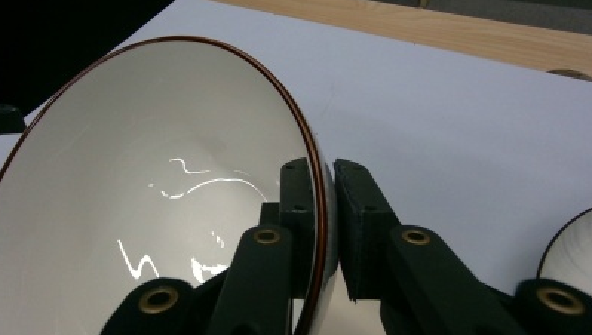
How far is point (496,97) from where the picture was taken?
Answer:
11.5 in, roughly.
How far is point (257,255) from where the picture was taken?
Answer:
2.4 in, roughly.
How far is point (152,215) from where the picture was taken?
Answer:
5.3 in, roughly.
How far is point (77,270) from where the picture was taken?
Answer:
4.8 in, roughly.
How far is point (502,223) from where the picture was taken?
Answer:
9.0 in, roughly.
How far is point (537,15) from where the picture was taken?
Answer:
44.9 in, roughly.
